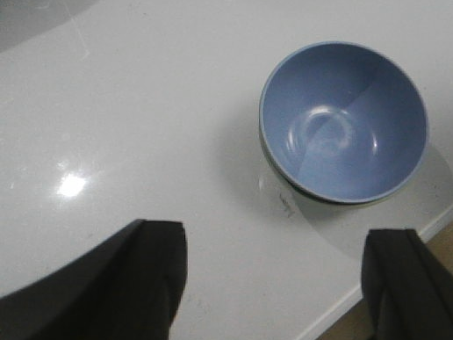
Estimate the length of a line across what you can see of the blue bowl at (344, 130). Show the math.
True size ≈ 13.1 cm
Edges: (260, 122), (427, 122)
Apparent size = 427 − 260 = 167 px
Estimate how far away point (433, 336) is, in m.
0.076
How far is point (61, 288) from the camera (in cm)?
7.9
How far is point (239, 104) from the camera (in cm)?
41.4
